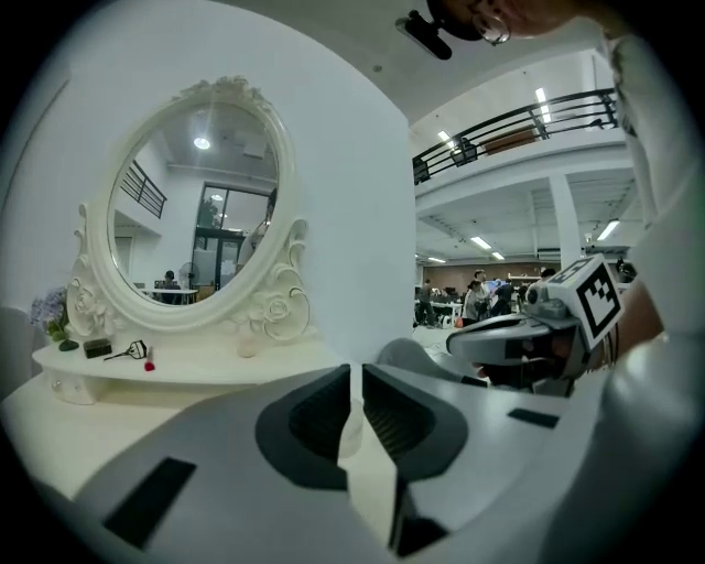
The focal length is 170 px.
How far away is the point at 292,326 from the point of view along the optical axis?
383mm

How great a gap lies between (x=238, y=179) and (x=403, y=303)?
0.69m

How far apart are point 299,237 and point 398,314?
471 mm

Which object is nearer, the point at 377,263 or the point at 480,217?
the point at 377,263

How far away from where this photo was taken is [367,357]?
561 mm

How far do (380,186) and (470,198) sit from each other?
93.84 inches

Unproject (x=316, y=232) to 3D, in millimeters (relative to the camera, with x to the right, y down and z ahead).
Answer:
(-105, -140, 454)

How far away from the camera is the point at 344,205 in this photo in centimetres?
50.1

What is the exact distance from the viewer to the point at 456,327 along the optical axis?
14.158 feet

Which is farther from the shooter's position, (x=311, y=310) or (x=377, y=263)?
(x=377, y=263)

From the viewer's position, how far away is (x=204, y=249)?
0.30m

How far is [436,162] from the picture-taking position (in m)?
2.52

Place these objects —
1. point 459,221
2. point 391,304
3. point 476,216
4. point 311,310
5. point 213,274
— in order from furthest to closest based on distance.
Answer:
1. point 459,221
2. point 476,216
3. point 391,304
4. point 311,310
5. point 213,274

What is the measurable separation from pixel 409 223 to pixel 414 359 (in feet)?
1.92

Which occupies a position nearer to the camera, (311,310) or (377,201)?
(311,310)

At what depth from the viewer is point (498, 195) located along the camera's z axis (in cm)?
179.1

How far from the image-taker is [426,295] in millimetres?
4837

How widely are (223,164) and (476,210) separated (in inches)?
136.69

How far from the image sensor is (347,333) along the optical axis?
20.35 inches

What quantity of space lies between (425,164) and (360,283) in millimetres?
3417

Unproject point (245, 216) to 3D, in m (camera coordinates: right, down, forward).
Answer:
(-0.266, -0.162, 0.349)

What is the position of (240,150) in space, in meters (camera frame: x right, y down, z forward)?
(-0.303, -0.356, 0.324)

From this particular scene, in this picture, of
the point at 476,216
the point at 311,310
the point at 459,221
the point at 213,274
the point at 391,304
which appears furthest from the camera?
the point at 459,221
